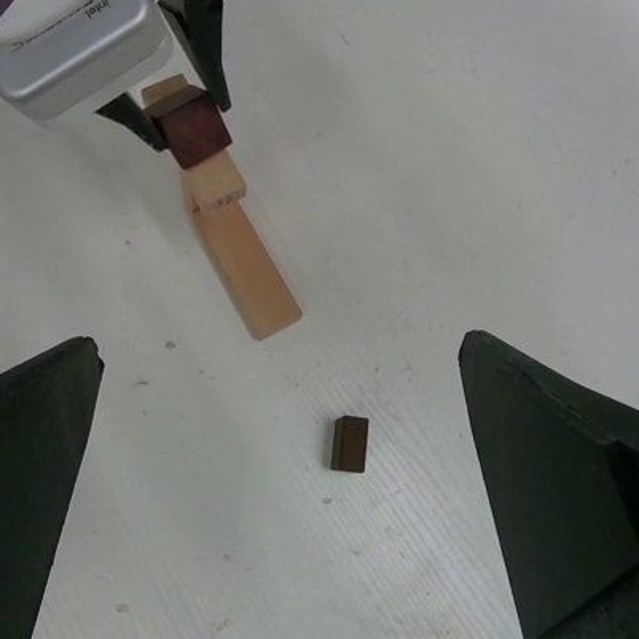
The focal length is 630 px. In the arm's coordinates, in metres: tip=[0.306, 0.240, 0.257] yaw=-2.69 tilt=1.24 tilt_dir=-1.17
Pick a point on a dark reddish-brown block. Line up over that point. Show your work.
Dark reddish-brown block: pixel (190, 120)
Going straight down, the gripper lands at: (242, 443)
Gap right in the picture ≈ -0.033 m
Gap up in the picture ≈ 0.141 m
Picture right, in the arm's axes = (cos(yaw), sin(yaw)) = (cos(-2.69), sin(-2.69)) = (-0.900, -0.436)
Picture up, in the arm's axes = (-sin(yaw), cos(yaw)) = (0.436, -0.900)
Move = gap right × picture right + gap up × picture up = -0.033 × (-0.900, -0.436) + 0.141 × (0.436, -0.900) = (0.091, -0.113) m
New position = tip + move = (0.306, 0.240) + (0.091, -0.113) = (0.397, 0.127) m
Length of the move = √(0.091² + (-0.113)²) = 0.145 m
Lined up already (within 0.02 m)? 0.145 ≥ 0.02, so no
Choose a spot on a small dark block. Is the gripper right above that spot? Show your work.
Small dark block: pixel (349, 429)
Going straight down, the gripper lands at: (242, 443)
Gap right in the picture ≈ 0.059 m
Gap up in the picture ≈ 0.005 m
Picture right, in the arm's axes = (cos(yaw), sin(yaw)) = (cos(-2.69), sin(-2.69)) = (-0.900, -0.436)
Picture up, in the arm's axes = (-sin(yaw), cos(yaw)) = (0.436, -0.900)
Move = gap right × picture right + gap up × picture up = 0.059 × (-0.900, -0.436) + 0.005 × (0.436, -0.900) = (-0.051, -0.030) m
New position = tip + move = (0.306, 0.240) + (-0.051, -0.030) = (0.255, 0.210) m
Length of the move = √((-0.051)² + (-0.030)²) = 0.059 m
Lined up (within 0.02 m)? 0.059 ≥ 0.02, so no
